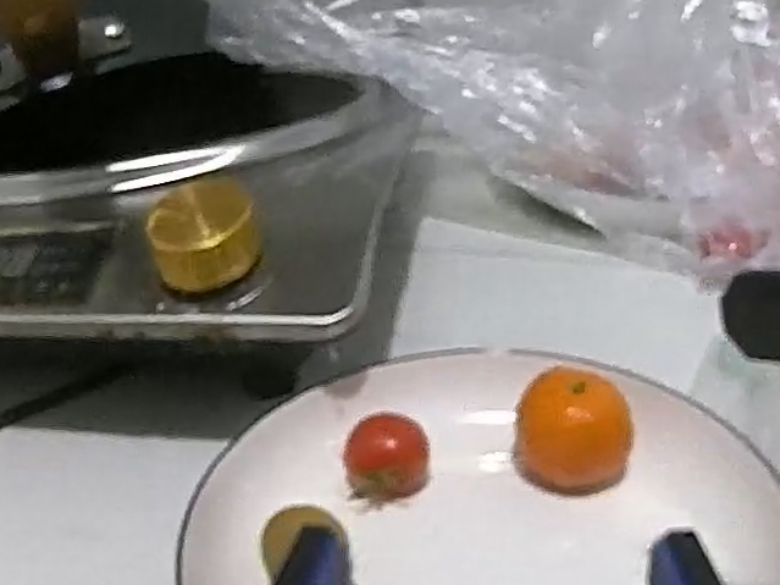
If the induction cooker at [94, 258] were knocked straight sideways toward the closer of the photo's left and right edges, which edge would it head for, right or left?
left
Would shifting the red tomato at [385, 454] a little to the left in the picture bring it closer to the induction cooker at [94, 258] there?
yes
